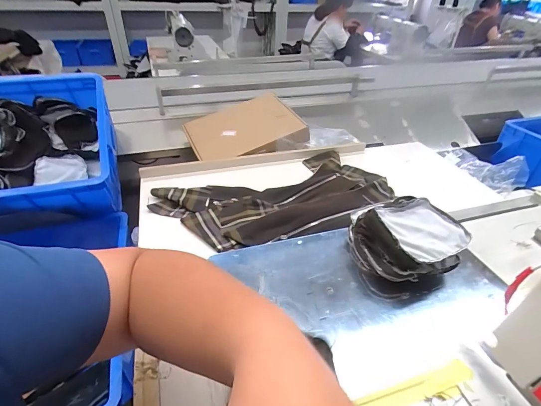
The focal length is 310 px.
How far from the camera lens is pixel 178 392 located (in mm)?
373

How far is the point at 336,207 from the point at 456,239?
225 millimetres

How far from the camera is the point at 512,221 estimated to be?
25.11 inches

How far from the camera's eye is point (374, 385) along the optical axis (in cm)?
36.6

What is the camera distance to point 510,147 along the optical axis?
1111 millimetres

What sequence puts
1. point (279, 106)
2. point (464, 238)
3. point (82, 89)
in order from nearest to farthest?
point (464, 238), point (82, 89), point (279, 106)

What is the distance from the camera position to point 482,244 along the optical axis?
1.979 ft

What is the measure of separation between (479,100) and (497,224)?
924mm

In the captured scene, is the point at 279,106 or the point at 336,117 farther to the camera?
the point at 336,117

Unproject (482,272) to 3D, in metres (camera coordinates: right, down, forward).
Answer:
(0.353, 0.115, 0.512)

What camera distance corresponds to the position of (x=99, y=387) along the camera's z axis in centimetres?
68.1

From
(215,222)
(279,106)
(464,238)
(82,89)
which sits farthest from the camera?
(279,106)

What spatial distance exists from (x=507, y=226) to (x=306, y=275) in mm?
450

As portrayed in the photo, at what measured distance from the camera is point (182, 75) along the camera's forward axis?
4.654 feet

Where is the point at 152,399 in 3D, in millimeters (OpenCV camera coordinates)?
(-141, 235, 369)

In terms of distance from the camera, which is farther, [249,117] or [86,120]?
[249,117]

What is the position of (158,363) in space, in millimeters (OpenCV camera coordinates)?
(-145, 207, 397)

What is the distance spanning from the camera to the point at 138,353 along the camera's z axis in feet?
1.327

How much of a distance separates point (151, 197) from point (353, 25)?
81.04 inches

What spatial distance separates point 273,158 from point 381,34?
2208 millimetres

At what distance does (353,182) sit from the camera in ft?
2.385

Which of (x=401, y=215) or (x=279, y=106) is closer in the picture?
(x=401, y=215)

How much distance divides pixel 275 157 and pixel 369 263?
402 mm
